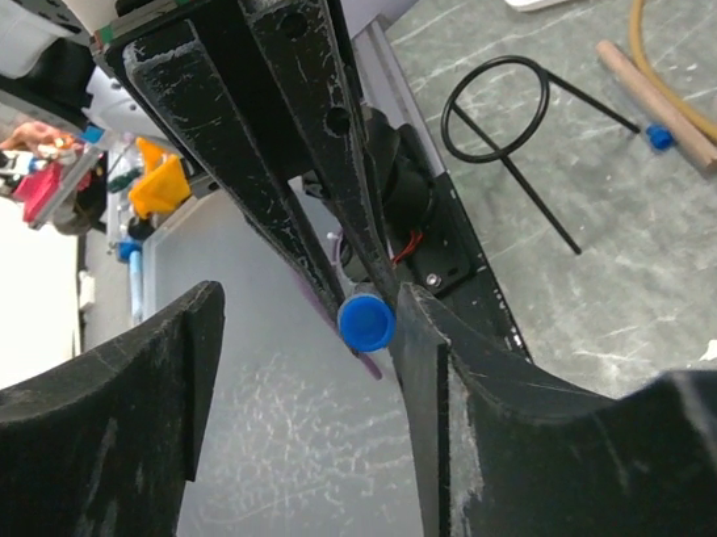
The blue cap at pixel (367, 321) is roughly 0.014 metres across.
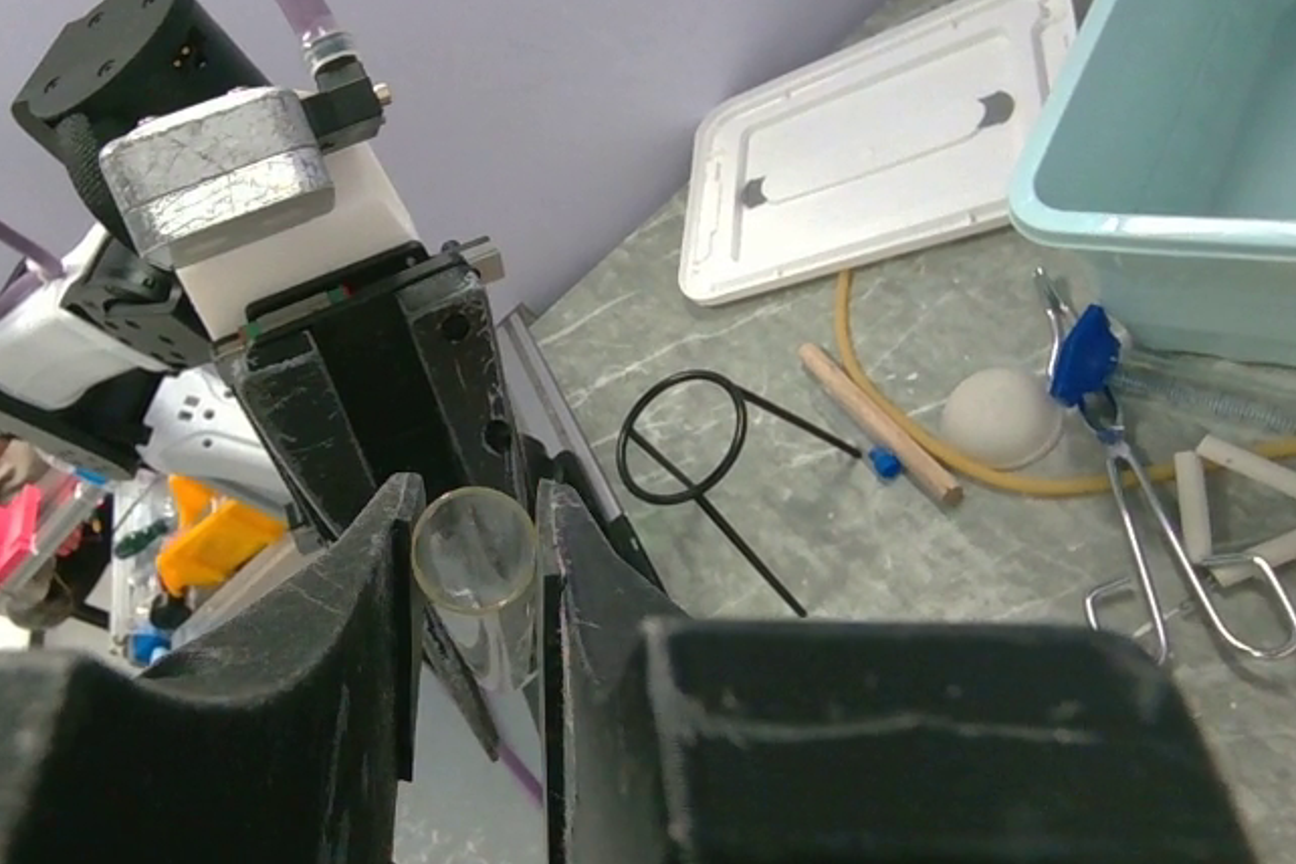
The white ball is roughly 0.060 metres across.
